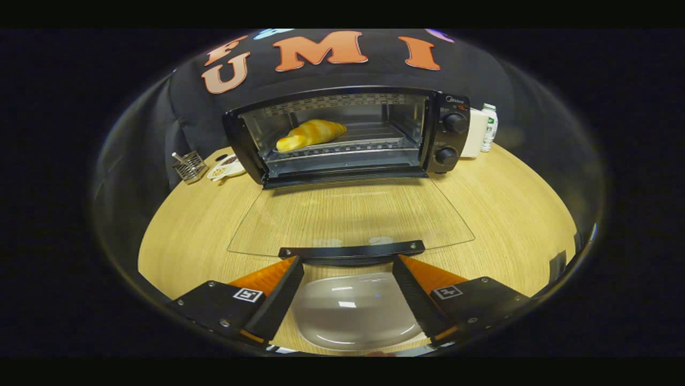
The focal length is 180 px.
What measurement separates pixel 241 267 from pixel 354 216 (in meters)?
0.192

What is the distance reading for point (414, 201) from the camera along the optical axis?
0.270 meters

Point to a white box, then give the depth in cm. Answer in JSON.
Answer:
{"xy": [475, 134], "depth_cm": 29.2}

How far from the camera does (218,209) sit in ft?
0.993

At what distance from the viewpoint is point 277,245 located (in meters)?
0.228

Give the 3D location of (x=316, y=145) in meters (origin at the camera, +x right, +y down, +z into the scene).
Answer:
(-0.055, -0.114, 0.301)

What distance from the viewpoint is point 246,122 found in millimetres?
217

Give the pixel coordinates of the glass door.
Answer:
(350,215)

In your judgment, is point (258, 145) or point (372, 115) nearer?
point (258, 145)

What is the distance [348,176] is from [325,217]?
0.289 ft

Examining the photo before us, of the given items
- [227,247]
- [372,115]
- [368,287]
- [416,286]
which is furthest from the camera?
[372,115]

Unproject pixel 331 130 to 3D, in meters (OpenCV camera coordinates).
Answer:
(-0.029, -0.157, 0.323)

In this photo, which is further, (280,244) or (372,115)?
(372,115)

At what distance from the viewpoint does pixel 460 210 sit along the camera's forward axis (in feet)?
0.797

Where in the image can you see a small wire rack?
(189,166)

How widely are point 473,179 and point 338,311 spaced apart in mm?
363

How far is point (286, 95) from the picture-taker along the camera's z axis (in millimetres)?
193

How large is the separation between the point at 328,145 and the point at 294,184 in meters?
0.100

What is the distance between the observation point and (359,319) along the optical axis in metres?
0.134

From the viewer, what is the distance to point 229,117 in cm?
19.0

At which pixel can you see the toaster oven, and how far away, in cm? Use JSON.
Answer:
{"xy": [348, 134], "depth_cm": 38.4}

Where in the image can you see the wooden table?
[513, 215]

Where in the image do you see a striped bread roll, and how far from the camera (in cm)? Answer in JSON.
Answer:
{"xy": [311, 134], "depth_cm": 29.2}
